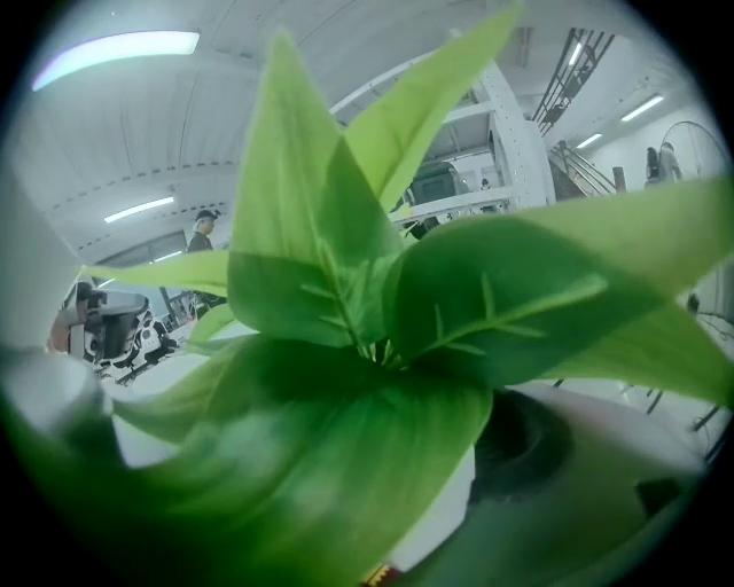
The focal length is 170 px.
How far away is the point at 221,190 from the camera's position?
2604 mm

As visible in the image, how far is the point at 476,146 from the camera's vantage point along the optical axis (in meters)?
0.878

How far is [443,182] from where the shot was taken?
815 millimetres

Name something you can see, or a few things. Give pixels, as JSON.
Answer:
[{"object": "leaves", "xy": [343, 287]}, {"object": "white pot", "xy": [455, 509]}]

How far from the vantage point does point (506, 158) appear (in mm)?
750

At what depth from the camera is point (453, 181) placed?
786 mm

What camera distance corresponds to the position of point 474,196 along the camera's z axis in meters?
0.666

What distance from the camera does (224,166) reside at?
2023 mm

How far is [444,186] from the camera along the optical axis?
0.819 metres

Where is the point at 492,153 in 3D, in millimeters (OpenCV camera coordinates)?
(897, -981, 868)

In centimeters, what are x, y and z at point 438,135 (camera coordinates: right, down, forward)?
(40.5, -87.0, 73.4)
